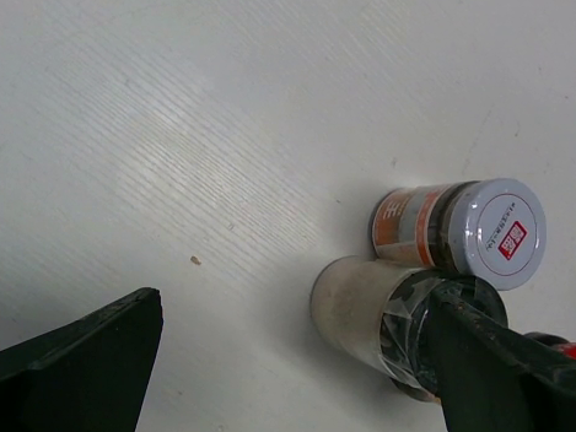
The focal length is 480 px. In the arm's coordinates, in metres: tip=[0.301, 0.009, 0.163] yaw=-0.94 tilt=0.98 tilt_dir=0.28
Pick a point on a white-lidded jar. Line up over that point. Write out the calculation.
White-lidded jar: at (480, 228)
Going straight down, the gripper lands at: (187, 276)
Gap right in the picture ≈ 0.127 m
Gap up in the picture ≈ 0.027 m
Picture right, in the arm's axes = (cos(yaw), sin(yaw)) = (cos(-0.94), sin(-0.94)) = (0.590, -0.808)
Picture up, in the arm's axes = (-sin(yaw), cos(yaw)) = (0.808, 0.590)
Move = gap right × picture right + gap up × picture up = 0.127 × (0.590, -0.808) + 0.027 × (0.808, 0.590) = (0.097, -0.087) m
Target = tip + move = (0.301, 0.009) + (0.097, -0.087) = (0.398, -0.078) m
Distance to move = √(0.097² + (-0.087)²) = 0.130 m
Lined up already (within 0.02 m)? 0.130 ≥ 0.02, so no
